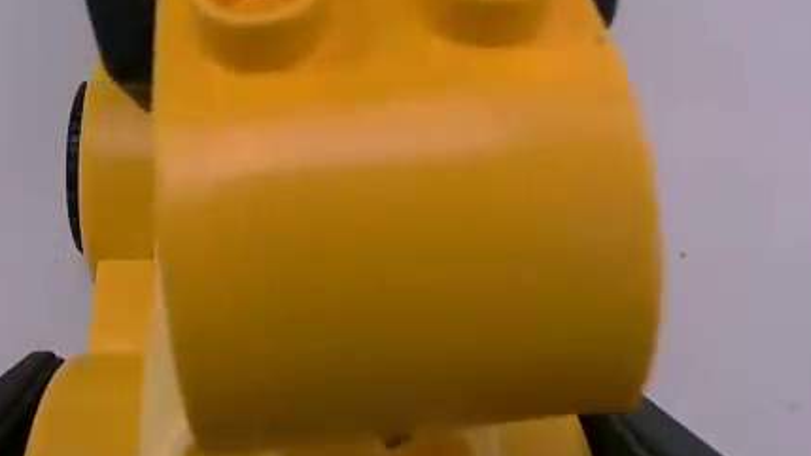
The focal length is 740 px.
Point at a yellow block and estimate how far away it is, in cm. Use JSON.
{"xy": [405, 205], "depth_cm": 4.9}
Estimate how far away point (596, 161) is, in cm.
4.8
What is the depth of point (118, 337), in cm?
8.7
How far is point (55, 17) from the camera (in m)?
0.15
